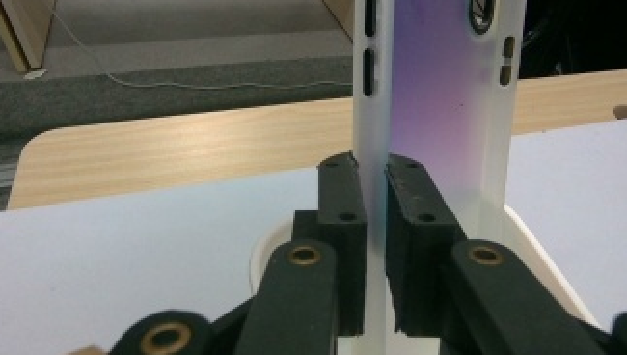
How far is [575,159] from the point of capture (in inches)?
12.84

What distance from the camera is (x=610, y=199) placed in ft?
0.980

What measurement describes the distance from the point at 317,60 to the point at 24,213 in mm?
1403

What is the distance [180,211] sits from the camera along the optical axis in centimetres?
25.8

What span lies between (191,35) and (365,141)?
1644 millimetres

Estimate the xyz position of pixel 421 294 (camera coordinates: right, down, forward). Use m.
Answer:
(0.021, 0.022, 0.079)

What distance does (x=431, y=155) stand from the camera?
160 mm

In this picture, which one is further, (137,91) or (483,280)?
(137,91)

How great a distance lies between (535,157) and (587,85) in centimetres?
19.6

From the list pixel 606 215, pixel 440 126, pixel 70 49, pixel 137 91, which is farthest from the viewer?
pixel 70 49

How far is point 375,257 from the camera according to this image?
108 millimetres

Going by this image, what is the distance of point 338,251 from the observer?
0.080 metres

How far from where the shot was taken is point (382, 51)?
0.308 ft

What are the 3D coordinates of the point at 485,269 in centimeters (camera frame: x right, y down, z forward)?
(2.8, 1.5, 6.7)

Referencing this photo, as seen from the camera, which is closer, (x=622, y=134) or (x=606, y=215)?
(x=606, y=215)

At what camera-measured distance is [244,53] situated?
1.542 m

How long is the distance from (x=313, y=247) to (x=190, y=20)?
1.783 m

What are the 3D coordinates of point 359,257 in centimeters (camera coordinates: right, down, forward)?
(0.9, 1.5, 8.1)

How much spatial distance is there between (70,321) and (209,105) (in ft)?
3.863

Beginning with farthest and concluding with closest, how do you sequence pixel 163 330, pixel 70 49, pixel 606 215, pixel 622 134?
pixel 70 49 > pixel 622 134 > pixel 606 215 > pixel 163 330

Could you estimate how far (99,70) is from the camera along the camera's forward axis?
139.2 centimetres

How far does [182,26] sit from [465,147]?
167.6 centimetres
